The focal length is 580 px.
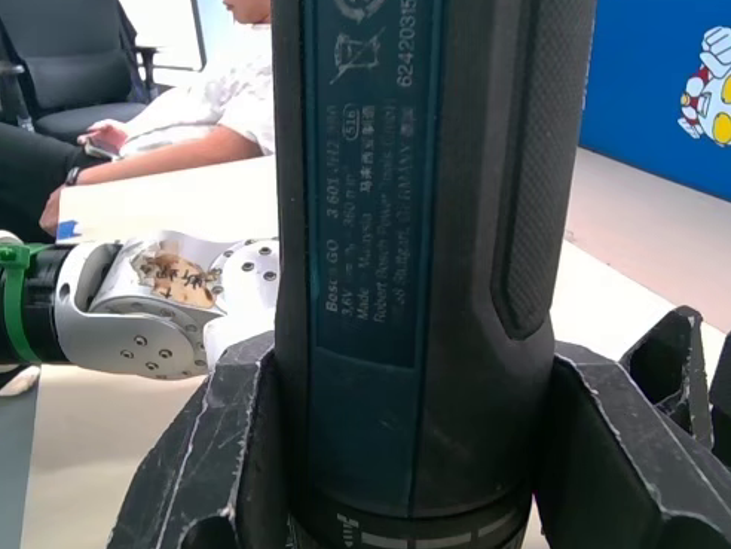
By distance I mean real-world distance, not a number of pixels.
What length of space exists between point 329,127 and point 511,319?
0.03m

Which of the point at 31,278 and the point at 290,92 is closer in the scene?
the point at 290,92

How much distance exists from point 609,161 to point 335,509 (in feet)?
2.16

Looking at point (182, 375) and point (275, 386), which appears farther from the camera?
point (182, 375)

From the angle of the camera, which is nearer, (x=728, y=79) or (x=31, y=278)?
(x=31, y=278)

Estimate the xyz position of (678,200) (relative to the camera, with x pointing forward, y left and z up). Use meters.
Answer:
(0.547, -0.297, 0.070)

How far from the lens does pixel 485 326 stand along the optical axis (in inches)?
2.53

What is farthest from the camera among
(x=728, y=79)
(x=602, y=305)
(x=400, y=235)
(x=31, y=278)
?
(x=728, y=79)

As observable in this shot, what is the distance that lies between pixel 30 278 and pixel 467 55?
9.35 inches

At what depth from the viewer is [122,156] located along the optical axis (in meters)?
1.28

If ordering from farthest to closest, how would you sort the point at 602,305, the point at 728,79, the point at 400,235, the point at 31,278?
the point at 728,79
the point at 602,305
the point at 31,278
the point at 400,235

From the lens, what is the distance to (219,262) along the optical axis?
0.821ft

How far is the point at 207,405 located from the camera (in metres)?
0.07

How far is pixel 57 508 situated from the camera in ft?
0.87

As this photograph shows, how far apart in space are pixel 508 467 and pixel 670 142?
598 mm

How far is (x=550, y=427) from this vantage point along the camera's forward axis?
8.0cm

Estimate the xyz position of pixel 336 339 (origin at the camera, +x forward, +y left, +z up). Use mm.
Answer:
(67, 3, -8)

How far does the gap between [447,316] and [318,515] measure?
1.38 inches

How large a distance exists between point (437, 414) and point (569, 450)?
1.9 centimetres

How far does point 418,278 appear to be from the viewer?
0.06 metres

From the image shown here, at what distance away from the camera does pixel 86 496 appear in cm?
27.2

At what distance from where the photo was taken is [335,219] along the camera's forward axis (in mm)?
63

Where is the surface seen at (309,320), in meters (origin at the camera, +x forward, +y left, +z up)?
(0.069, 0.006, -0.005)
